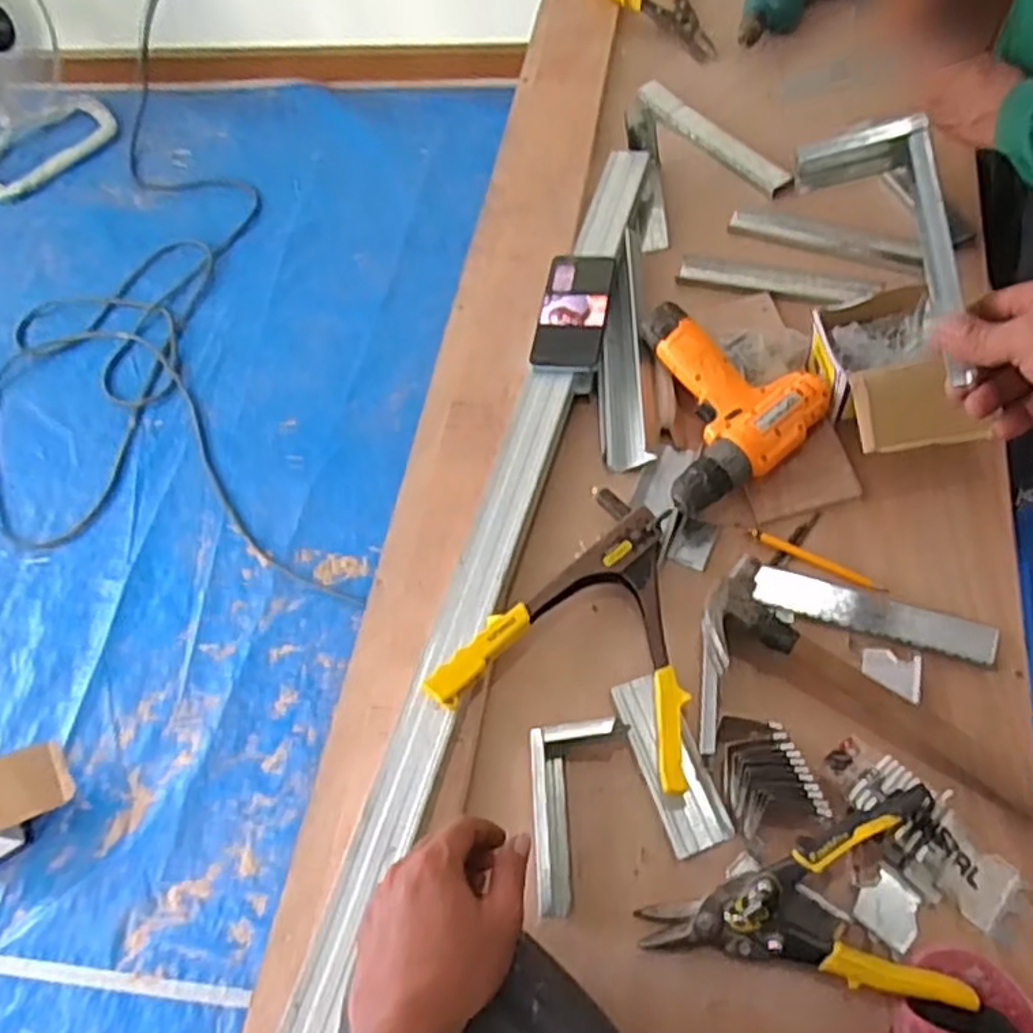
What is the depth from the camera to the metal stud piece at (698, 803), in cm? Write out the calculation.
Edges: (636, 678), (708, 850)
Actual size across the line of sight ≈ 15.7 cm
Size in pixels = √((708 − 636)² + (850 − 678)²) = 186 px
Focal length ≈ 830 px
Distance = focal length × actual size / size in pixels = 830 × 15.7 / 186 = 70.1 cm
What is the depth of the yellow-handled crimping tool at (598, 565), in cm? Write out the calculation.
Edges: (672, 507), (672, 794)
Actual size across the line of sight ≈ 25.4 cm
Size in pixels = 794 − 507 = 287 px
Distance = focal length × actual size / size in pixels = 830 × 25.4 / 287 = 73.5 cm
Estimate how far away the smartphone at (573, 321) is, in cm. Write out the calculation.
Edges: (588, 256), (561, 370)
Actual size across the line of sight ≈ 12.6 cm
Size in pixels = √((588 − 561)² + (370 − 256)²) = 117 px
Distance = focal length × actual size / size in pixels = 830 × 12.6 / 117 = 89.4 cm
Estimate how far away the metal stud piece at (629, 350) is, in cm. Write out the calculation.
Edges: (623, 231), (640, 469)
Actual size across the line of sight ≈ 25.6 cm
Size in pixels = √((640 − 623)² + (469 − 231)²) = 239 px
Distance = focal length × actual size / size in pixels = 830 × 25.6 / 239 = 88.9 cm
